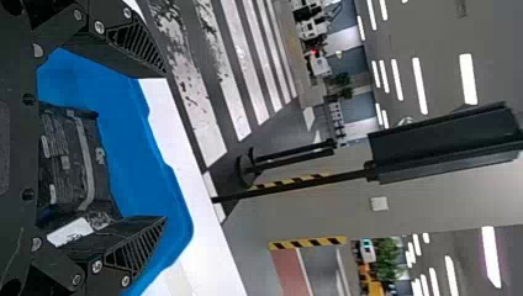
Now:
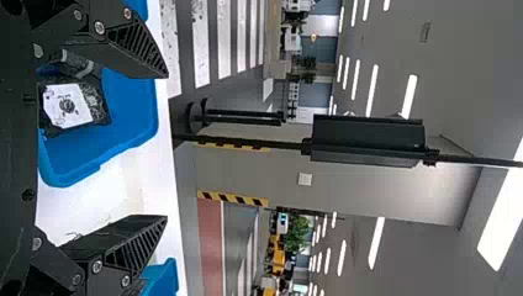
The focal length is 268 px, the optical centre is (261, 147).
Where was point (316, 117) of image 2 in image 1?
[371, 136]
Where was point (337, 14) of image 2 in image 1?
[355, 24]
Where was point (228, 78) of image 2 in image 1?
[268, 121]
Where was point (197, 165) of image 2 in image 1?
[261, 217]
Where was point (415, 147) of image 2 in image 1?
[507, 136]
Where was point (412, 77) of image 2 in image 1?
[464, 56]
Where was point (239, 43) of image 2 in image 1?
[269, 85]
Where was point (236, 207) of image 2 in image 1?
[313, 249]
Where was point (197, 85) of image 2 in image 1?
[240, 138]
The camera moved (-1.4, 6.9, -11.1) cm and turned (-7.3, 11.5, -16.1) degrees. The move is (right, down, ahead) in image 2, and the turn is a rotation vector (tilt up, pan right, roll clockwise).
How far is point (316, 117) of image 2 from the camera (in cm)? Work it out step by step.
In image 1: (371, 136)
Lens distortion: small
With the camera's turn undone = (371, 136) rotated by (7.3, -11.5, 16.1) degrees = (317, 126)
Parallax in y = 126 - 117 = 9 px, too small to triangulate
Depth ~ 180.9 cm
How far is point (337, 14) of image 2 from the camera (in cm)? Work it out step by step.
In image 1: (355, 24)
Lens distortion: small
With the camera's turn undone = (355, 24) rotated by (7.3, -11.5, 16.1) degrees = (337, 14)
Parallax in x = 337 - 337 = 0 px, too small to triangulate
Depth ~ 1170.4 cm
